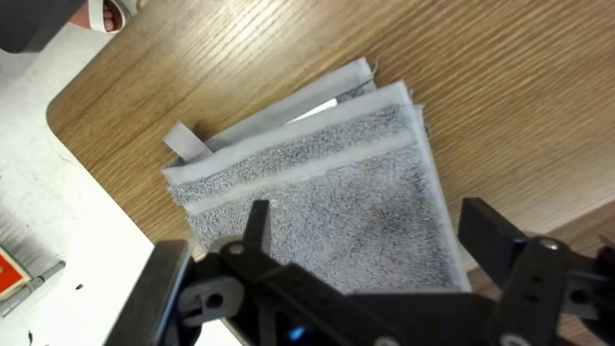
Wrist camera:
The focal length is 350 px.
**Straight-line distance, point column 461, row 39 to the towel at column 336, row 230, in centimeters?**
That's roughly 16.1 centimeters.

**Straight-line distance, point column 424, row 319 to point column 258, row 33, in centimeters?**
That's roughly 21.3 centimeters.

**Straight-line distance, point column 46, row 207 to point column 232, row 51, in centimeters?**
That's roughly 135.1 centimeters.

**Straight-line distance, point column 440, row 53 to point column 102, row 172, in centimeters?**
That's roughly 27.4 centimeters.

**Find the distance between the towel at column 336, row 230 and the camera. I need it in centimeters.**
It's about 27.8 centimeters away.

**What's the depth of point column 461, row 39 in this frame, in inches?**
9.1 inches from the camera.

